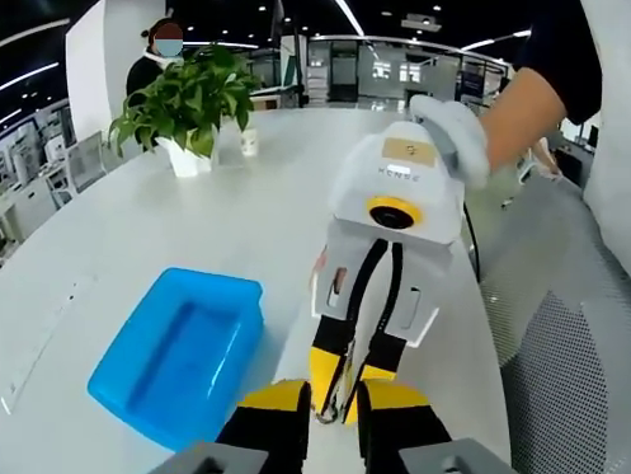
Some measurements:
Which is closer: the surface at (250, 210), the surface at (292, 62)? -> The surface at (250, 210)
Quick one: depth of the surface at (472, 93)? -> Approximately 4.446m
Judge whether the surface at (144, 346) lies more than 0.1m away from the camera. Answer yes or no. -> Yes
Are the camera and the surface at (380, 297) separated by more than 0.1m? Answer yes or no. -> Yes
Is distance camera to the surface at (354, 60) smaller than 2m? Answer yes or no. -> No
